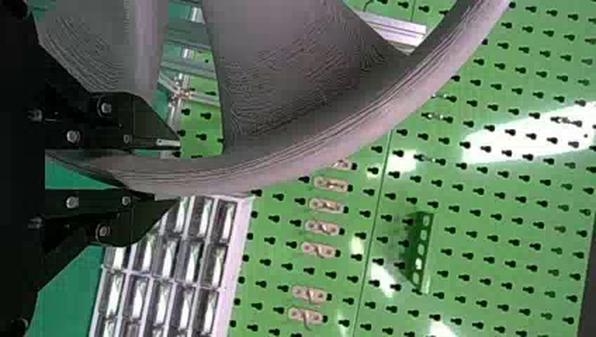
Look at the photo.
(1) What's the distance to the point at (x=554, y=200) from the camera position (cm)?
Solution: 64.9 cm or so.
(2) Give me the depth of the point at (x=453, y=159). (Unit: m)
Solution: 0.649 m from the camera.
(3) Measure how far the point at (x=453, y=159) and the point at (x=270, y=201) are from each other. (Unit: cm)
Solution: ~40.2 cm
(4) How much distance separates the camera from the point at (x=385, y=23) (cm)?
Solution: That's 26.0 cm.
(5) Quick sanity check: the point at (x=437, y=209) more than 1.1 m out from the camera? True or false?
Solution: False
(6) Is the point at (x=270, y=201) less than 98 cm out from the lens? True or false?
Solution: True
